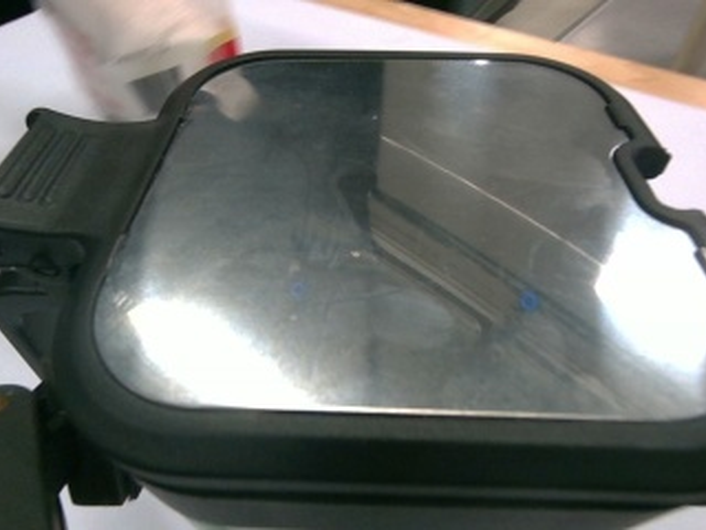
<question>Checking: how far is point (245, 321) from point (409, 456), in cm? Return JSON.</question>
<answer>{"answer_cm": 3.0}</answer>
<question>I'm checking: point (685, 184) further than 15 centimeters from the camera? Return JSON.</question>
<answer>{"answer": true}</answer>
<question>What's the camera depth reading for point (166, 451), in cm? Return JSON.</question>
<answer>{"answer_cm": 6.0}</answer>
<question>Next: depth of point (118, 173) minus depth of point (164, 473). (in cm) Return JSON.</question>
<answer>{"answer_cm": 3.1}</answer>
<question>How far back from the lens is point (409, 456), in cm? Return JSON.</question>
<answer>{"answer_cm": 6.1}</answer>
